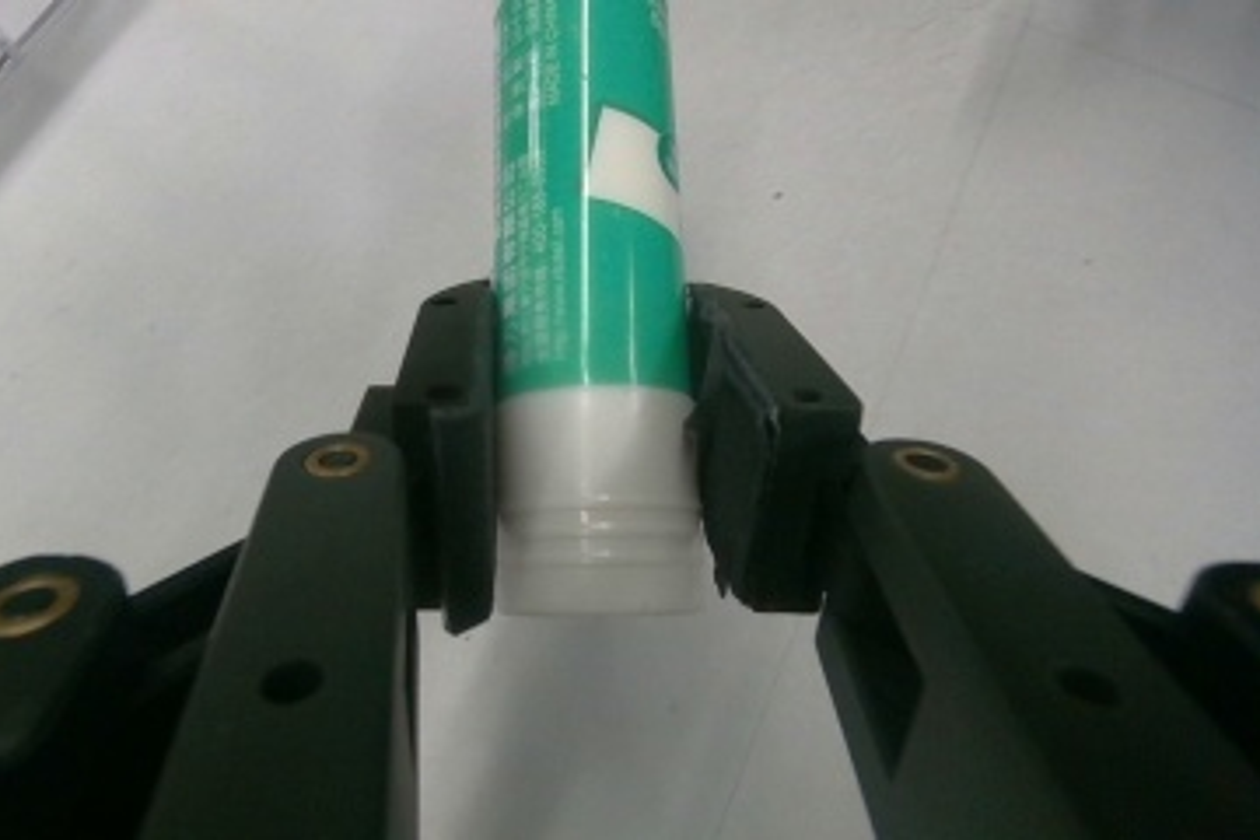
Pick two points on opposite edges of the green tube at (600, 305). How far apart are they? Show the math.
True size ≈ 2.1 cm
Edge pixels: (499, 307), (684, 305)
Size in the image = √((684 - 499)² + (307 - 305)²) = 185 px
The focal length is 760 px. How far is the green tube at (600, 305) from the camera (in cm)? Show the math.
Distance = focal length · true size / size in the image = 760 · 2.1 / 185 = 8.6 cm
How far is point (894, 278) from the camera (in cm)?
17.8
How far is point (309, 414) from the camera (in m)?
0.165
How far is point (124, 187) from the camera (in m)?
0.183
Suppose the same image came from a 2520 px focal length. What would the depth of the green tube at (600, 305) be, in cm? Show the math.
Distance = focal length · true size / size in the image = 2520 · 2.1 / 185 = 28.6 cm
